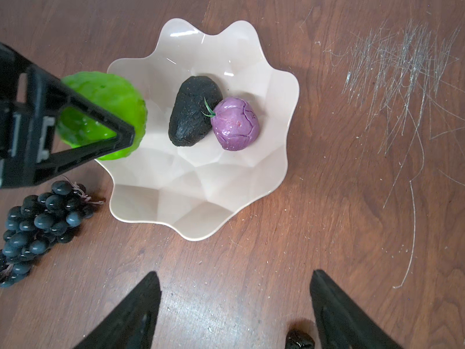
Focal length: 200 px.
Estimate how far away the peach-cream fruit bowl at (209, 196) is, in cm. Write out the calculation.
Real size ≈ 23.8 cm
Opposite edges: (187, 239), (208, 34)
Apparent size = √((208 − 187)² + (239 − 34)²) = 206 px
Depth = focal length × real size / apparent size = 200 × 23.8 / 206 = 23.1 cm
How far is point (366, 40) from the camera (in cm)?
28.0
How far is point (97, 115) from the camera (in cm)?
14.0
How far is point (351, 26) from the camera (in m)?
0.288
